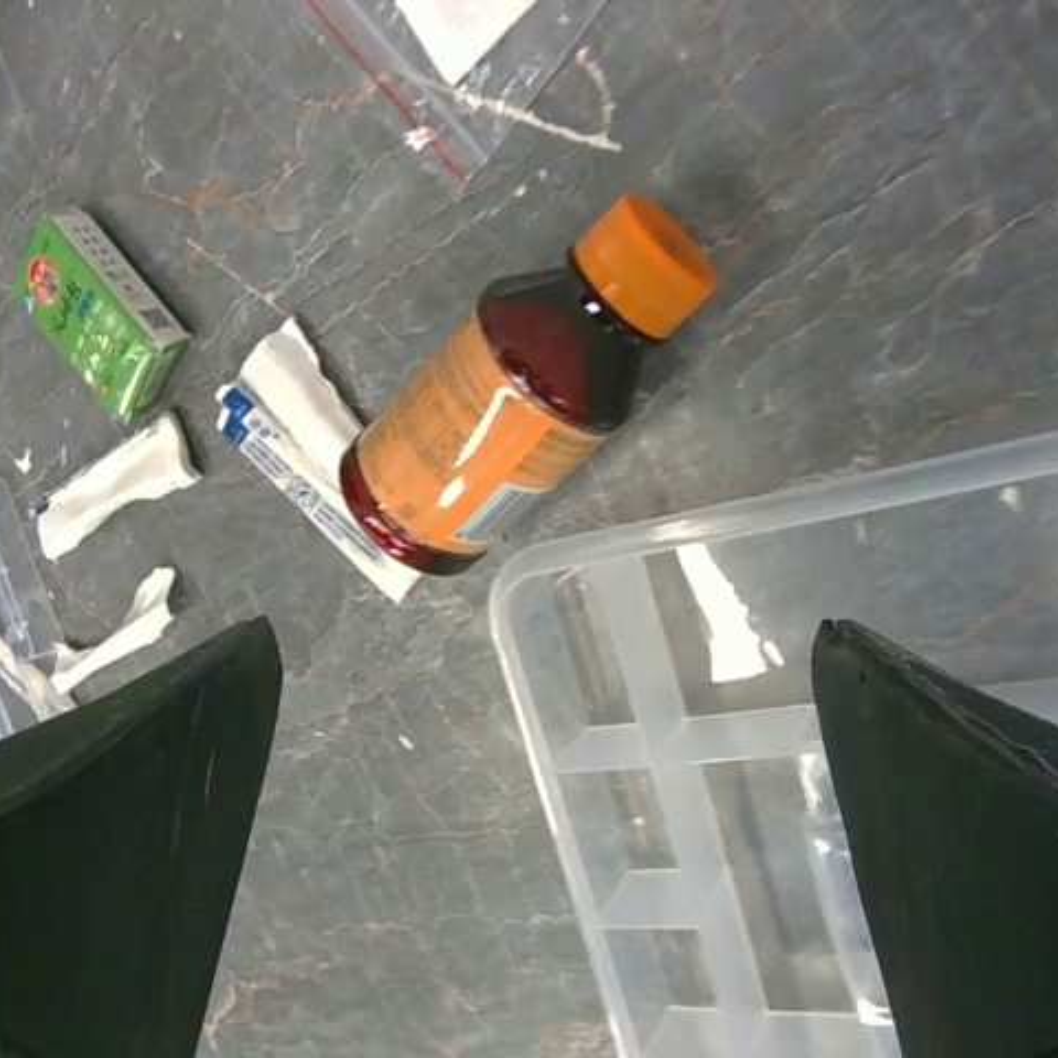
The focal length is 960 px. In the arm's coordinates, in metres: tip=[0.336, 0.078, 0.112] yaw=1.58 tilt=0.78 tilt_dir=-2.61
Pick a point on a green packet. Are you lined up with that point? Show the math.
Green packet: pixel (120, 336)
Spot straight below the gripper: (721, 518)
Error right in the image: about -0.183 m
Error up in the image: about 0.042 m
Image right, in the arm's axes = (cos(yaw), sin(yaw)) = (cos(1.58), sin(1.58)) = (-0.009, 1.000)
Image up, in the arm's axes = (-sin(yaw), cos(yaw)) = (-1.000, -0.009)
Move = error right * image right + error up * image up = -0.183 * (-0.009, 1.000) + 0.042 * (-1.000, -0.009) = (-0.040, -0.183) m
New position = tip + move = (0.336, 0.078) + (-0.040, -0.183) = (0.296, -0.105) m
Distance to move = sqrt((-0.040)^2 + (-0.183)^2) = 0.187 m
Lined up (within 0.02 m)? 0.187 >= 0.02, so no
